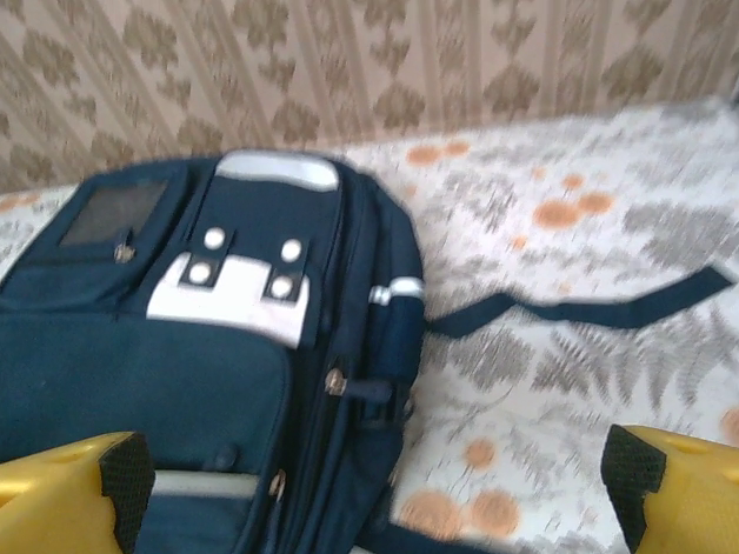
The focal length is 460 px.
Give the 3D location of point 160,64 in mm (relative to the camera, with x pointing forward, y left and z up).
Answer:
(570, 261, 266)

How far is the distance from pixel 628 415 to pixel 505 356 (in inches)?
3.60

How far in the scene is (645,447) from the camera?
8.0 centimetres

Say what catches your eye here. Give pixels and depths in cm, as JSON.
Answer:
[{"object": "strap", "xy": [579, 306], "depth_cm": 37.5}, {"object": "patterned wall", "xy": [345, 66], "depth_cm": 55.9}, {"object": "bag", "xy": [168, 349], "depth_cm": 28.1}, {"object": "table", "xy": [579, 385], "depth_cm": 33.1}]

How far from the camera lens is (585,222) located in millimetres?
435

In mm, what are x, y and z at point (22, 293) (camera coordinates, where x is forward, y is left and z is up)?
(339, 258, -12)

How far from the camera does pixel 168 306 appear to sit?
312mm

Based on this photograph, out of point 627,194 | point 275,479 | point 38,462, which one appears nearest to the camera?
point 38,462

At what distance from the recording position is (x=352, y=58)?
55.2 centimetres

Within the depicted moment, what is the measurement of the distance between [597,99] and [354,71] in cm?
30.6

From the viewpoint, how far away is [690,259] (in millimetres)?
385

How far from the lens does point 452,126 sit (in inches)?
23.89

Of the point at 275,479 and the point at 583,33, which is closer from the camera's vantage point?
the point at 275,479

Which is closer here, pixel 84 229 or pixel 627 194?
pixel 84 229

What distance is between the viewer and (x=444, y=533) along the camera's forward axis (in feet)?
0.934

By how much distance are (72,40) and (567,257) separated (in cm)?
62.1

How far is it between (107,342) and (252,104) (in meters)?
0.412

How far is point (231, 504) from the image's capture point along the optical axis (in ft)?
0.761
